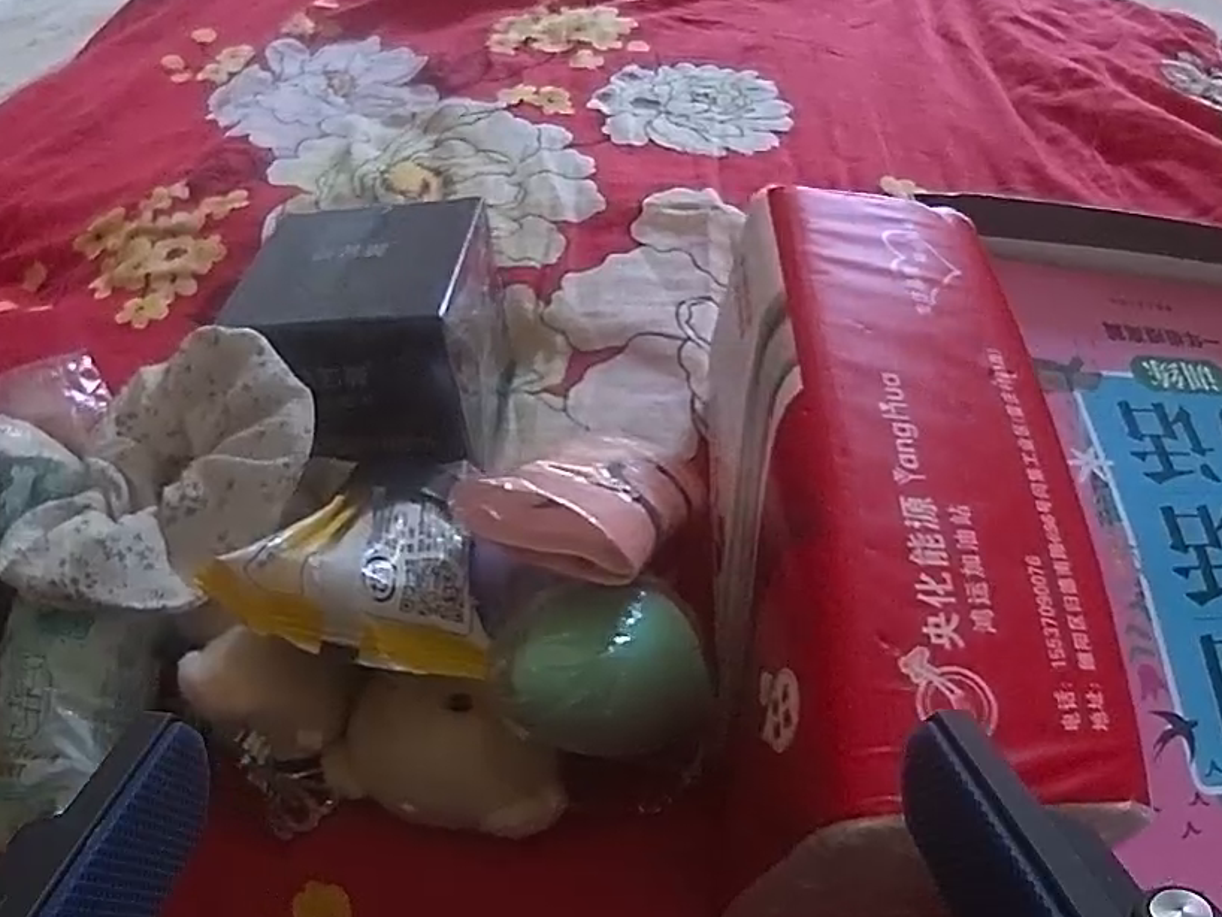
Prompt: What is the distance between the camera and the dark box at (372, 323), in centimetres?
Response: 25.4 centimetres

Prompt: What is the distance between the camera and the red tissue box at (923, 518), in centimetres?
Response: 17.4 centimetres

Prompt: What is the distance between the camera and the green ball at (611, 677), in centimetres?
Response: 19.6 centimetres

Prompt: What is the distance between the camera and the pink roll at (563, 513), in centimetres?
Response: 19.7 centimetres

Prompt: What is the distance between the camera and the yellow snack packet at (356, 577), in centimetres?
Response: 20.2 centimetres

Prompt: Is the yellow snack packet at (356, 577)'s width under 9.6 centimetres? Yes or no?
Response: yes

